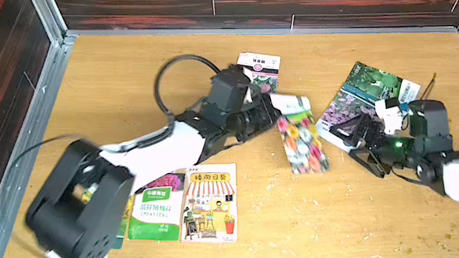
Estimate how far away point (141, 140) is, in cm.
57.9
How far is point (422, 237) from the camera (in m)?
0.865
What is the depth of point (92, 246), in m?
0.473
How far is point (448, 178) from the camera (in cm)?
64.8
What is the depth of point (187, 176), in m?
0.945
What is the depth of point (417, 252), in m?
0.851
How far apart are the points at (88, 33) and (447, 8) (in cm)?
103.2
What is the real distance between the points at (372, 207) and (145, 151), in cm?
56.9
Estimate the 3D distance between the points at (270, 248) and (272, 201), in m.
0.098
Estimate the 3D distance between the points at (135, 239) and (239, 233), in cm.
21.0
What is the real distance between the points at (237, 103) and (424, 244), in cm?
49.1
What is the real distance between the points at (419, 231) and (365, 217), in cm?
10.9
